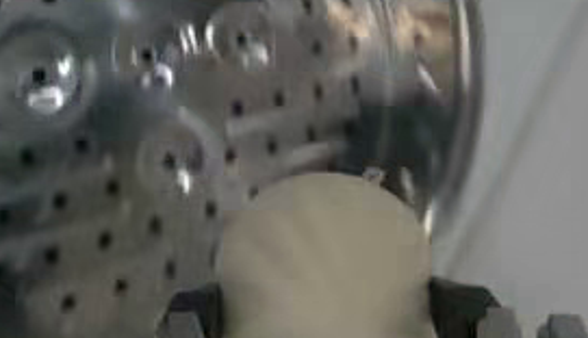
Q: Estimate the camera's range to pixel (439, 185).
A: Roughly 34.0 cm.
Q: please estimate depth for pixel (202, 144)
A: Roughly 35.6 cm.
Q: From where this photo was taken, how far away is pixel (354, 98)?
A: Roughly 38.9 cm.
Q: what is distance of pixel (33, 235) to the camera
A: Roughly 32.0 cm.
